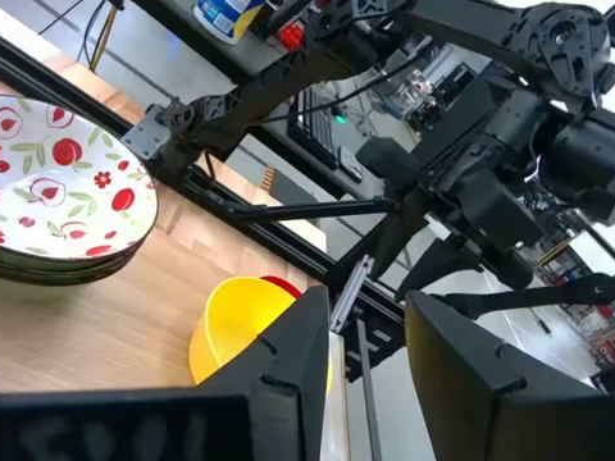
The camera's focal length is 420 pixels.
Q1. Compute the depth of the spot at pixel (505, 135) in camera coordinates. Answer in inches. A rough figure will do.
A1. 13

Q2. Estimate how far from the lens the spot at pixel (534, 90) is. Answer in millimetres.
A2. 339

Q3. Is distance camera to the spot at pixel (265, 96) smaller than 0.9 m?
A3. Yes.

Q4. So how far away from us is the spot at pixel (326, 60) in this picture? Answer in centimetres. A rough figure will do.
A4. 50

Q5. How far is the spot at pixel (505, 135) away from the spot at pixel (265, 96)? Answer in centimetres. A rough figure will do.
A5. 34

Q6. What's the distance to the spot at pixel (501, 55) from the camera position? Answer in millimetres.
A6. 357

